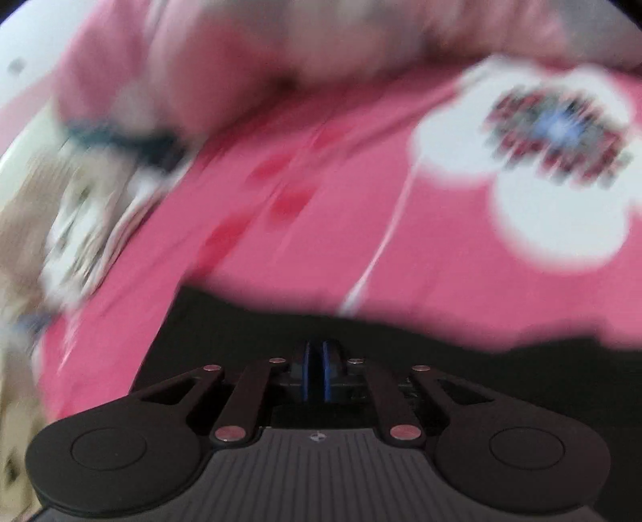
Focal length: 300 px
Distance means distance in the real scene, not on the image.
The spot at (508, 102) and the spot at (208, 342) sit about 31 cm from each other.
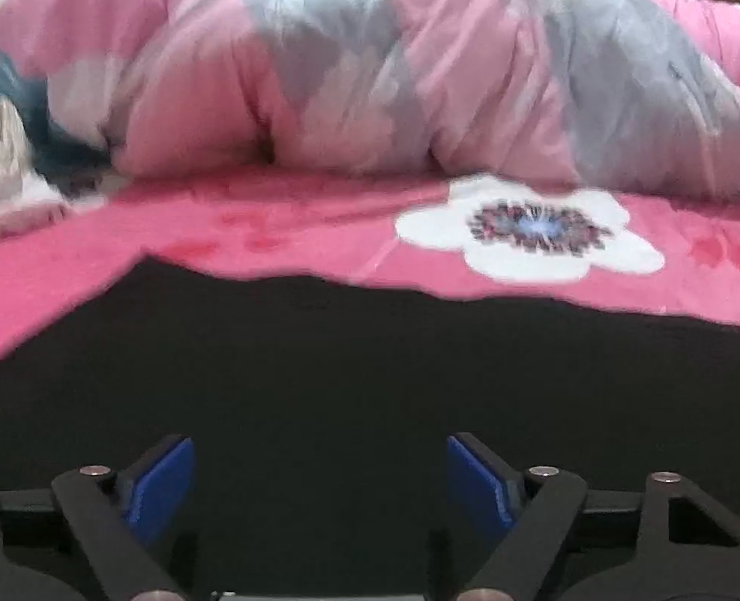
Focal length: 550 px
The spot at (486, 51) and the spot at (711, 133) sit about 26 cm from each other.
